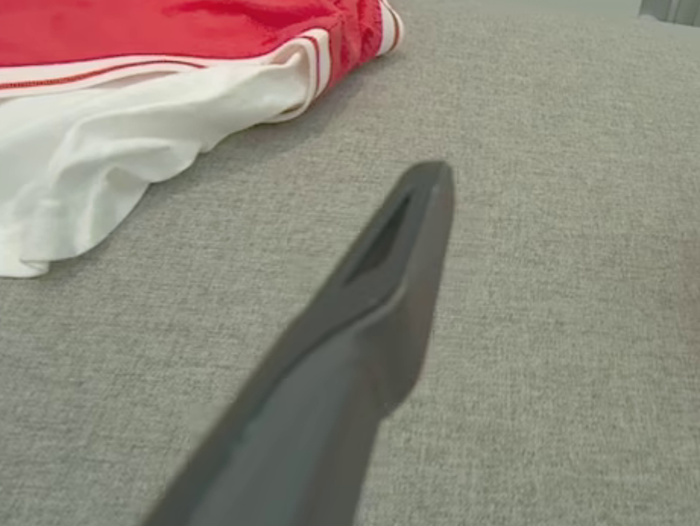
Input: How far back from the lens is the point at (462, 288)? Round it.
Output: 10 in
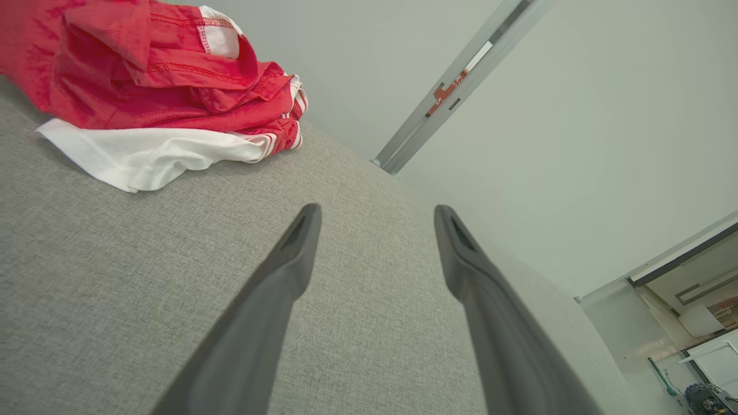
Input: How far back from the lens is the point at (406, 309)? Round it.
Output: 11 in
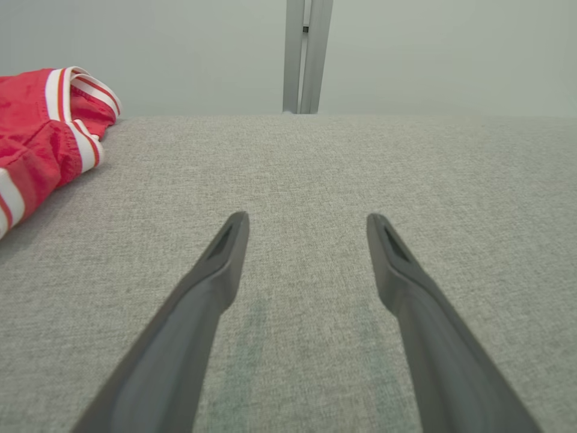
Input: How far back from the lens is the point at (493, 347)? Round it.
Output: 5 in
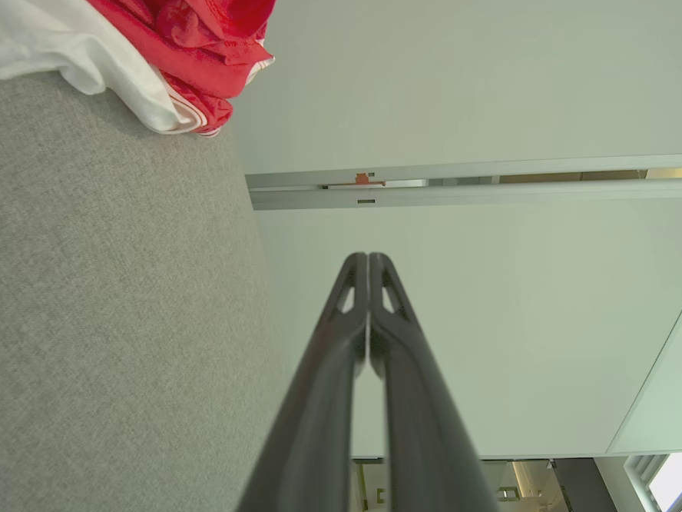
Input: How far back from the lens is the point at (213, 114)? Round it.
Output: 10 in
